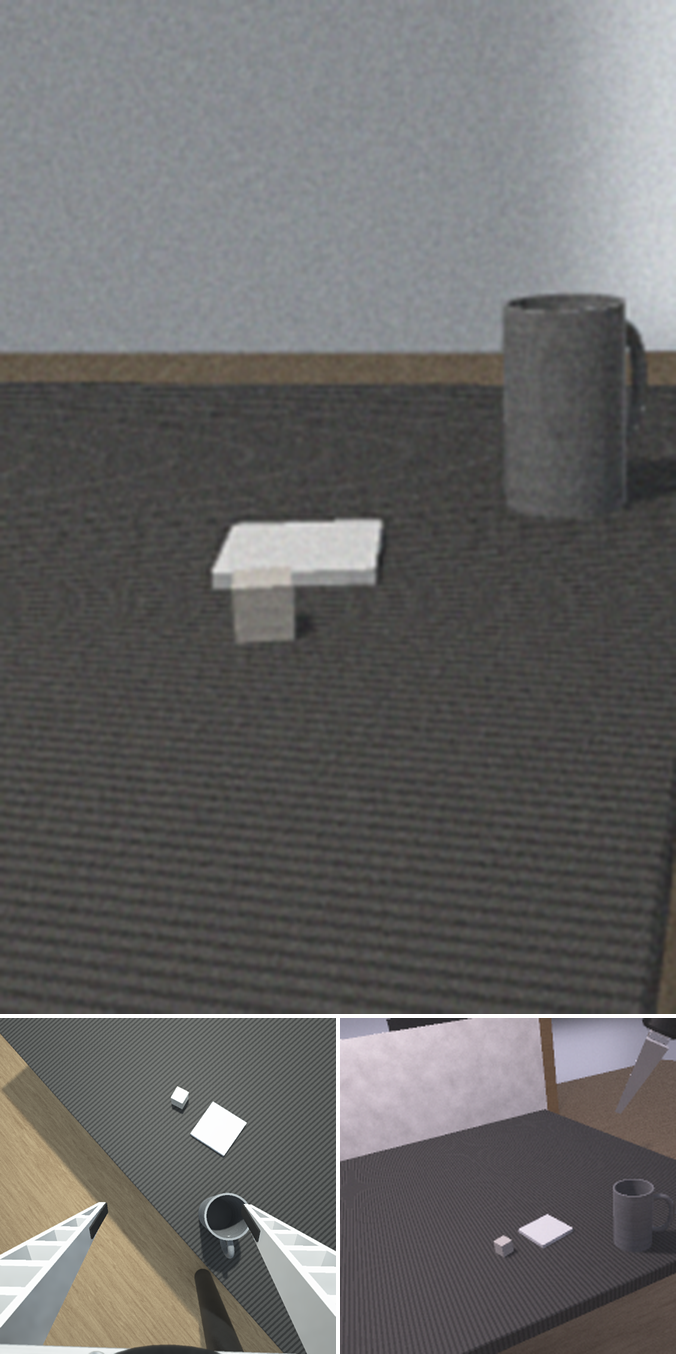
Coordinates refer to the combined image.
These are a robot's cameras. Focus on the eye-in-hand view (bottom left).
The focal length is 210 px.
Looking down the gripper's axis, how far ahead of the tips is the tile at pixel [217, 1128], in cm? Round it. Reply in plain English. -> Depth-wise, along the approach, the tile at pixel [217, 1128] lies in front of the fingers by 31 cm.
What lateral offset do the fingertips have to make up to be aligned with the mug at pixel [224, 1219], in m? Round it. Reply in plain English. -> The off-center distance of the mug at pixel [224, 1219] from the gripper centerline is 0.10 m right.
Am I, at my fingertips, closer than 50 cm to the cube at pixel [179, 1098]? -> yes
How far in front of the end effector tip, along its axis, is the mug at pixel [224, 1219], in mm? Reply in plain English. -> Ignoring sideways offset, the mug at pixel [224, 1219] is ahead of the fingertips along the gripper's axis by 231 mm.
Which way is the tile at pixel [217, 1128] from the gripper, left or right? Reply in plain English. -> Relative to the end effector, the tile at pixel [217, 1128] falls on the right.
